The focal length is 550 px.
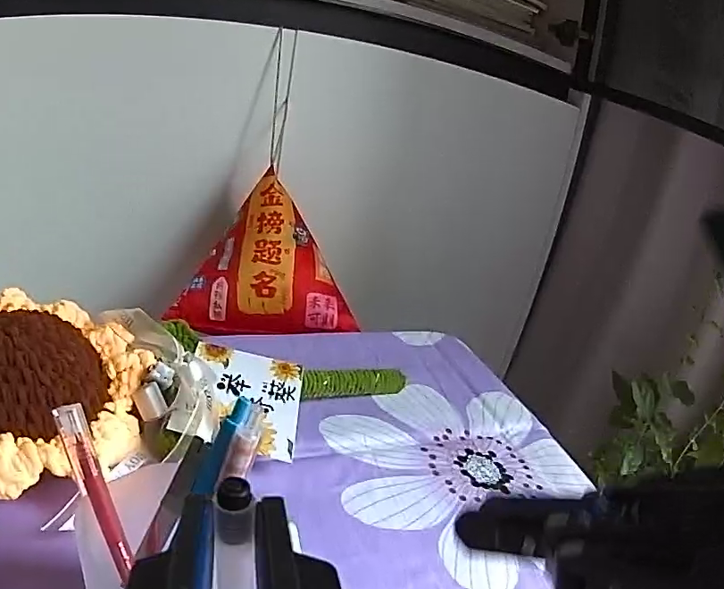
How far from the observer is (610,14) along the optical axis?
2.614 feet

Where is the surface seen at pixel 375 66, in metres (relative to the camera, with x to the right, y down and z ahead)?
(0.029, -0.299, 0.681)

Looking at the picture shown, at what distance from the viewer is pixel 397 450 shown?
0.43 m

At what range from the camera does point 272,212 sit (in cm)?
61.4

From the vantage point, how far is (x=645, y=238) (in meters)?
0.85

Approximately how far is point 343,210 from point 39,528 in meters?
0.58

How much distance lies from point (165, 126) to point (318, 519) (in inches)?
18.72

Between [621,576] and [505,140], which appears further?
[505,140]

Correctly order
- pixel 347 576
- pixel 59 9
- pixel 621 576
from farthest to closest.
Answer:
pixel 59 9, pixel 347 576, pixel 621 576

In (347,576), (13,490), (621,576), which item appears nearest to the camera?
(621,576)

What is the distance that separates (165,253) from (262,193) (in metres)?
0.15

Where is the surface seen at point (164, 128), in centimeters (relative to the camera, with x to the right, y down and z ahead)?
(-22.1, -20.2, 59.5)

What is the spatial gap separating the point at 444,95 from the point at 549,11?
360 millimetres

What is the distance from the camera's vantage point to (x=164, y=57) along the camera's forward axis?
0.56 m

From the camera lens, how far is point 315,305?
596mm

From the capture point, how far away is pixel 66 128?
540 mm

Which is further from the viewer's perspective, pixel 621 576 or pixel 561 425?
pixel 561 425

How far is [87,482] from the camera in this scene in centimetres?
19.4

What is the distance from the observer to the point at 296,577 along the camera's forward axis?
0.08 meters

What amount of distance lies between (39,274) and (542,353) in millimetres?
901

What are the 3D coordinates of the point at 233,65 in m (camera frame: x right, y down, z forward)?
(-0.139, -0.276, 0.601)

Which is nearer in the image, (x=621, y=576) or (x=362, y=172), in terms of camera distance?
(x=621, y=576)

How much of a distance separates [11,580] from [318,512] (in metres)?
0.20
